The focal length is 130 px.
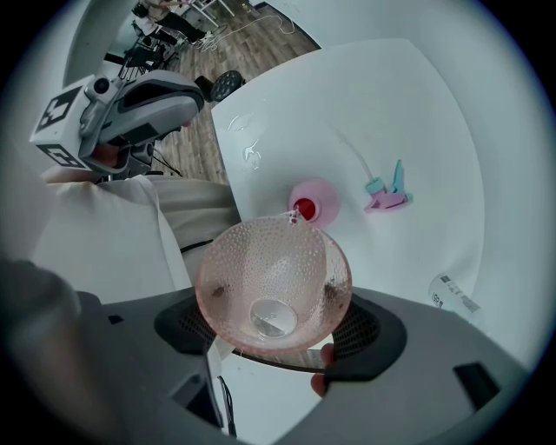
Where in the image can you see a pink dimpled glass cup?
[271,288]

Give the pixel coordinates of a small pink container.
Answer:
(313,204)

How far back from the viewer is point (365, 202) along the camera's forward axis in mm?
218

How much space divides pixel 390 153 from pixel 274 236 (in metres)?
0.272

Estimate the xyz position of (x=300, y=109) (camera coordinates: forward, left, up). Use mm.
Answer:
(225, -50, 232)

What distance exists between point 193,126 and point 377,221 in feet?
6.725

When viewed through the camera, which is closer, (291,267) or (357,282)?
(291,267)

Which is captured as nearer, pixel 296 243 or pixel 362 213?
pixel 296 243

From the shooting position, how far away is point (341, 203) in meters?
0.235

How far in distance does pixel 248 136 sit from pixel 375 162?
27.6 centimetres

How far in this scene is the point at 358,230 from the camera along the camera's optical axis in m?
0.232

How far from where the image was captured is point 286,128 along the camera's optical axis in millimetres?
243

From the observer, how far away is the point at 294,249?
2.95 inches

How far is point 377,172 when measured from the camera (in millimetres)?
199

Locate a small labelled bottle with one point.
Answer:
(452,295)

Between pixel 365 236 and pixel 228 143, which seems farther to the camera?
pixel 228 143

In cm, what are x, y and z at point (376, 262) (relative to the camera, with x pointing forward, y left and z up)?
(22.7, -20.7, -8.4)

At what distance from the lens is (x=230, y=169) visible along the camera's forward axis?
1.006ft

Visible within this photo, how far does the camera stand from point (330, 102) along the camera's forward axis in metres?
0.200

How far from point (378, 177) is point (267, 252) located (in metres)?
0.248
